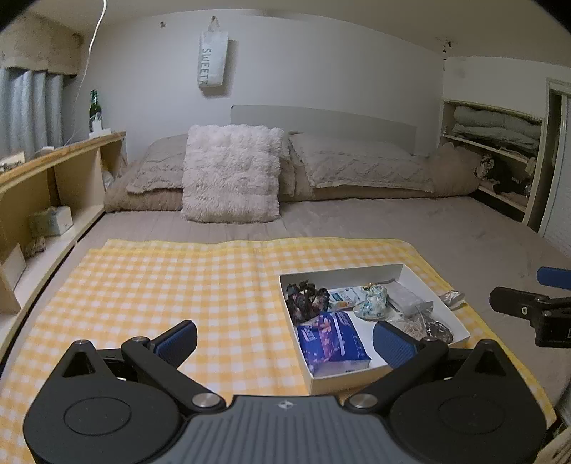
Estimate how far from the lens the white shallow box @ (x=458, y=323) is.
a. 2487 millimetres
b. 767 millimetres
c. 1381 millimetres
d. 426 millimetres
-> d
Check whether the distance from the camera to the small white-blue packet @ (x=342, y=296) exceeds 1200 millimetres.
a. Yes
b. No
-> b
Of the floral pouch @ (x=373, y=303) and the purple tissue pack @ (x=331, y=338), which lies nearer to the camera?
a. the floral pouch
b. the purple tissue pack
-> b
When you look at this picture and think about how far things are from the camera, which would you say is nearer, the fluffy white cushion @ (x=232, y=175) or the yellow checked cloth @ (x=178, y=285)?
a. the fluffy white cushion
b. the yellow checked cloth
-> b
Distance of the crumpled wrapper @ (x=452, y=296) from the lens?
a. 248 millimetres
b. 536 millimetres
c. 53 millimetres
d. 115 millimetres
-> b
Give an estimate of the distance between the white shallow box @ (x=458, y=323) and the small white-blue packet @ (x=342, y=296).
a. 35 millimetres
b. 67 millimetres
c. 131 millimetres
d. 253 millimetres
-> d
